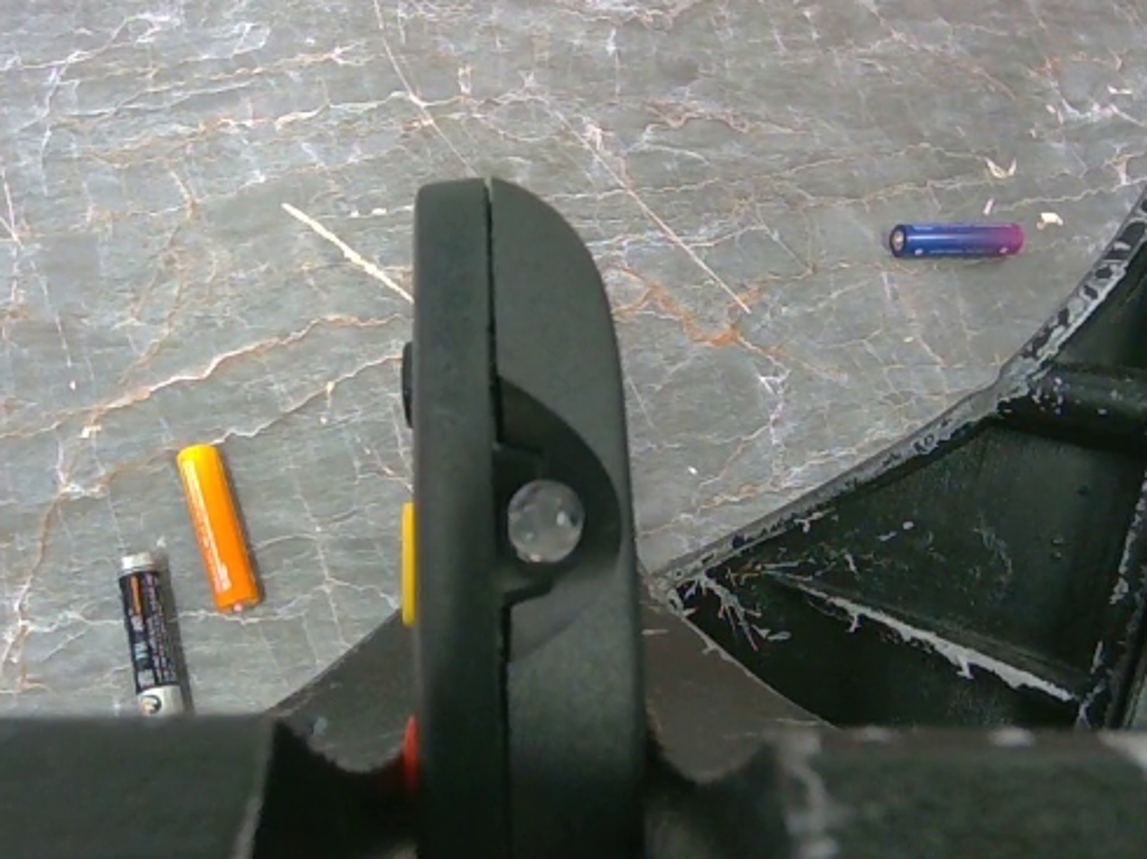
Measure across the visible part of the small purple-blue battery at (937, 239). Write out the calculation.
Real size ≈ 4.7 cm
Opposite edges: (888, 239), (1024, 239)
Size in pixels = 1024 − 888 = 136 px
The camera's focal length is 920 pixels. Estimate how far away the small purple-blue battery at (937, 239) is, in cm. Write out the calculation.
Depth = focal length × real size / size in pixels = 920 × 4.7 / 136 = 31.8 cm
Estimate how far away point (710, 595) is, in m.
0.143
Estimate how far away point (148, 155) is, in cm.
27.4
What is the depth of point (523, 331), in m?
0.081
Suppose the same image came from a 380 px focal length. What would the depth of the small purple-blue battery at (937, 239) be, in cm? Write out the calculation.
Depth = focal length × real size / size in pixels = 380 × 4.7 / 136 = 13.1 cm
